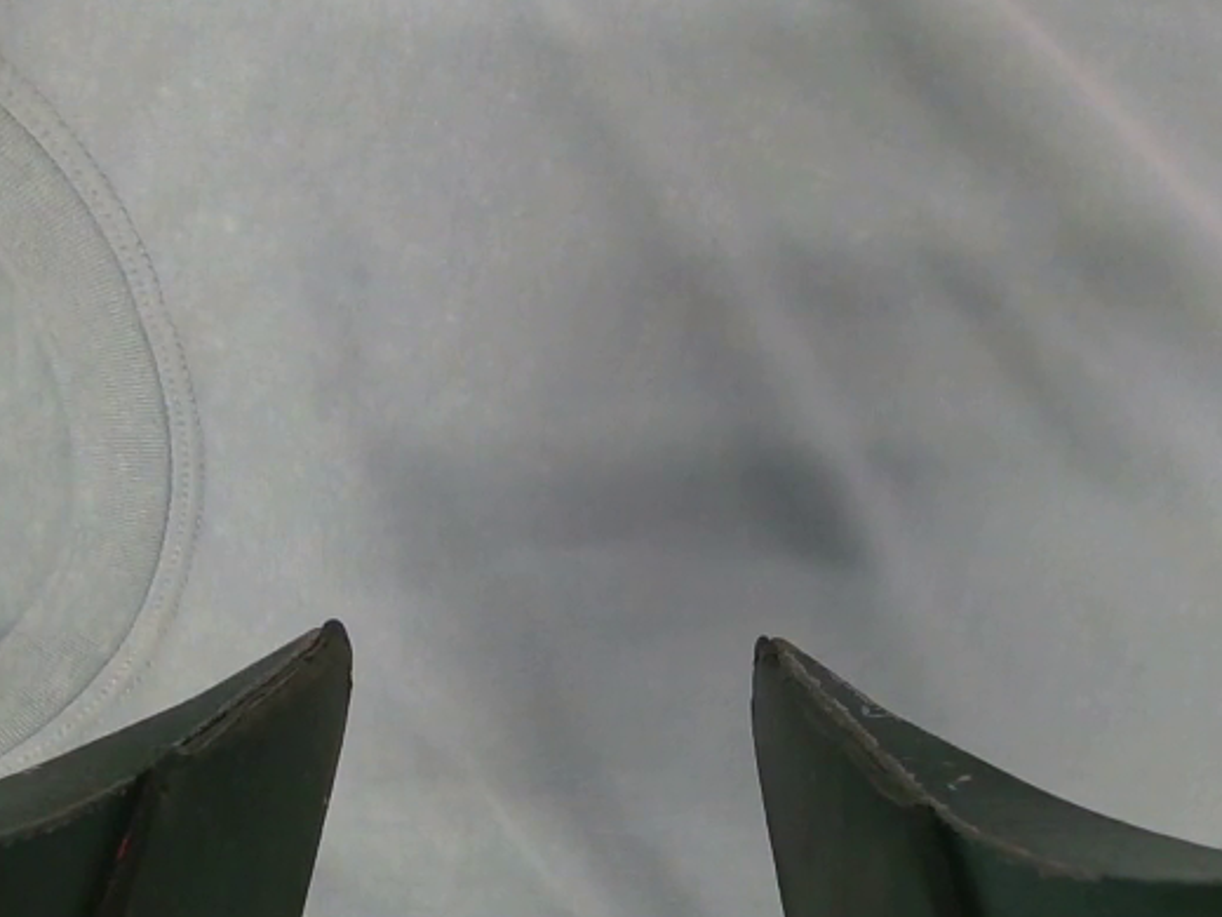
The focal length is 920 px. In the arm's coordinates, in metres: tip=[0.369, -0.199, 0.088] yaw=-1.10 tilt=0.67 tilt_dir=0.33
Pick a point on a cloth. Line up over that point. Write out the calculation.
Cloth: pixel (565, 332)
Spot straight below the gripper: (527, 550)
Offset right in the image ≈ 0.008 m
Offset up in the image ≈ 0.051 m
Image right, in the arm's axes = (cos(yaw), sin(yaw)) = (cos(-1.10), sin(-1.10)) = (0.454, -0.891)
Image up, in the arm's axes = (-sin(yaw), cos(yaw)) = (0.891, 0.454)
Move = offset right × image right + offset up × image up = 0.008 × (0.454, -0.891) + 0.051 × (0.891, 0.454) = (0.049, 0.016) m
Goal = tip + move = (0.369, -0.199) + (0.049, 0.016) = (0.418, -0.183) m
Length of the move = √(0.049² + 0.016²) = 0.052 m
Lined up already (within 0.02 m)? 0.052 ≥ 0.02, so no
